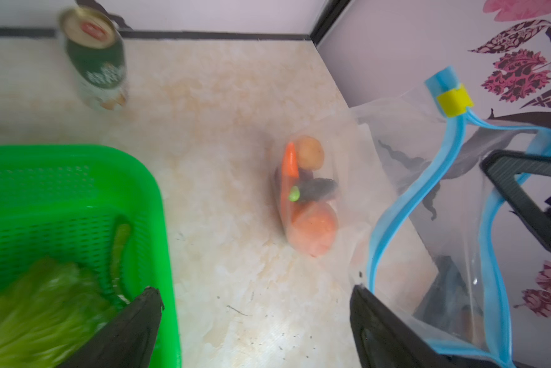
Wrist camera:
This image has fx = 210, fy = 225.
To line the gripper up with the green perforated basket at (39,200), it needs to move 24.2 centimeters to the left.
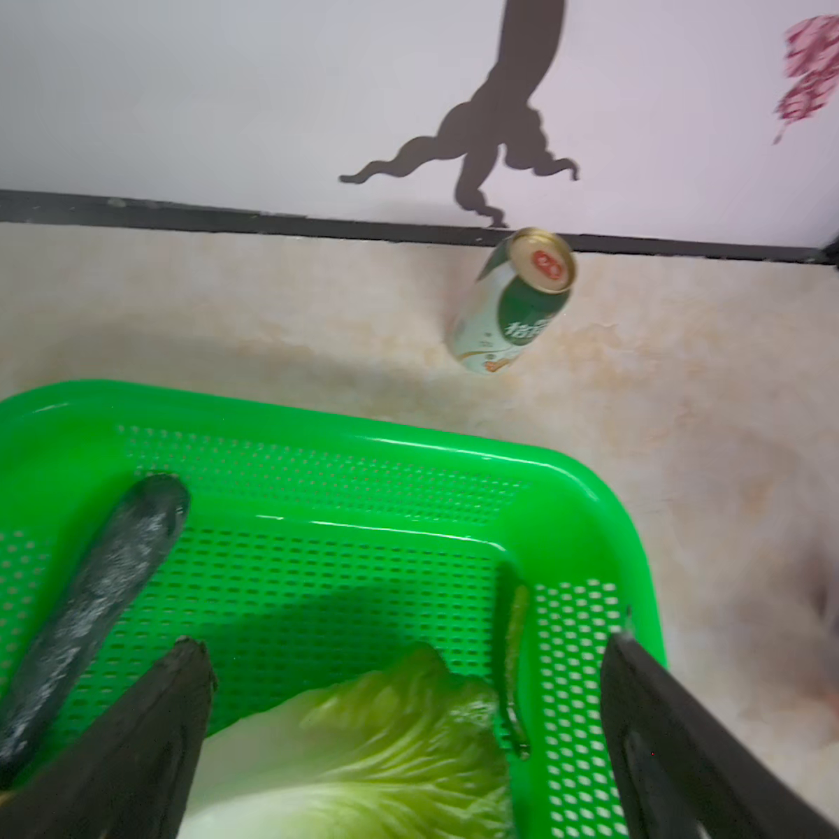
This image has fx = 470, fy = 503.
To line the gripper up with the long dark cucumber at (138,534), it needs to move 14.4 centimeters to the left.
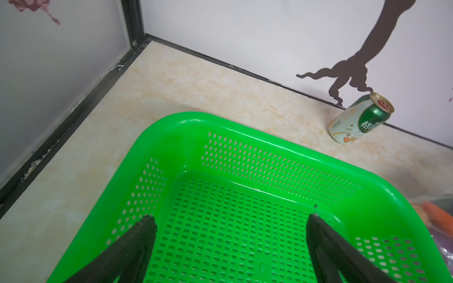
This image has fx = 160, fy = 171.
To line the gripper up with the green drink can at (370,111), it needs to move 29.1 centimeters to the right.
